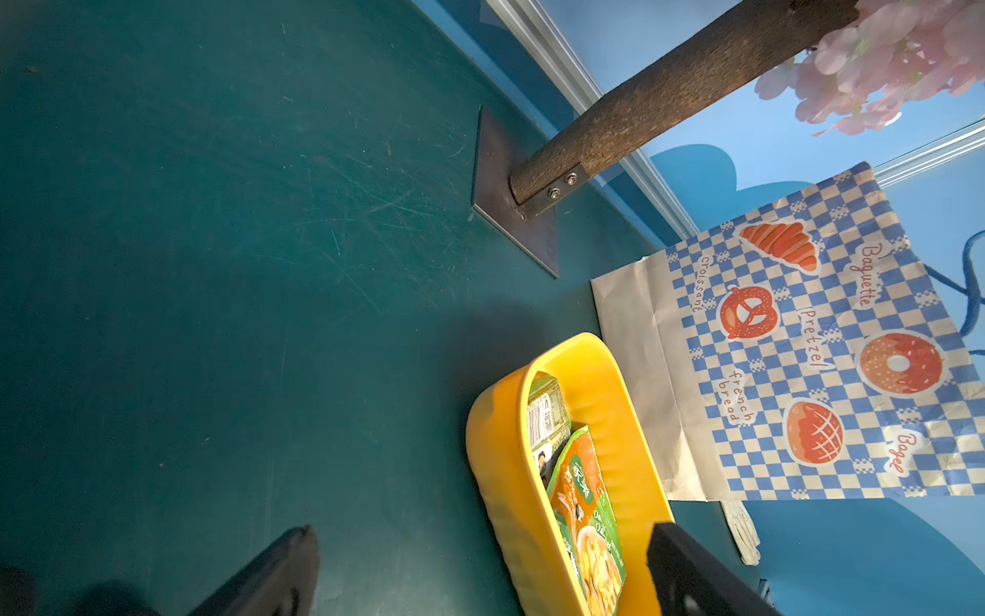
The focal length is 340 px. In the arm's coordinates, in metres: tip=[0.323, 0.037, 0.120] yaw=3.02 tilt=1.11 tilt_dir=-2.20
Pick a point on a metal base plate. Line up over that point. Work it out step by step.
Metal base plate: pixel (500, 155)
Spot straight below the gripper: (327, 515)
Error right in the image ≈ 0.115 m
Error up in the image ≈ 0.313 m
Image right, in the arm's axes = (cos(yaw), sin(yaw)) = (cos(3.02), sin(3.02)) = (-0.993, 0.121)
Image up, in the arm's axes = (-sin(yaw), cos(yaw)) = (-0.121, -0.993)
Move = error right × image right + error up × image up = 0.115 × (-0.993, 0.121) + 0.313 × (-0.121, -0.993) = (-0.152, -0.297) m
New position = tip + move = (0.323, 0.037) + (-0.152, -0.297) = (0.171, -0.260) m
Length of the move = √((-0.152)² + (-0.297)²) = 0.334 m
Lined up before the move (within 0.02 m)? 0.334 ≥ 0.02, so no
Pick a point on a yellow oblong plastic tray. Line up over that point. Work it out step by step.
Yellow oblong plastic tray: pixel (583, 366)
Spot straight below the gripper: (327, 515)
Error right in the image ≈ 0.186 m
Error up in the image ≈ 0.104 m
Image right, in the arm's axes = (cos(yaw), sin(yaw)) = (cos(3.02), sin(3.02)) = (-0.993, 0.121)
Image up, in the arm's axes = (-sin(yaw), cos(yaw)) = (-0.121, -0.993)
Move = error right × image right + error up × image up = 0.186 × (-0.993, 0.121) + 0.104 × (-0.121, -0.993) = (-0.197, -0.081) m
New position = tip + move = (0.323, 0.037) + (-0.197, -0.081) = (0.126, -0.044) m
Length of the move = √((-0.197)² + (-0.081)²) = 0.213 m
Lined up before the move (within 0.02 m)? 0.213 ≥ 0.02, so no
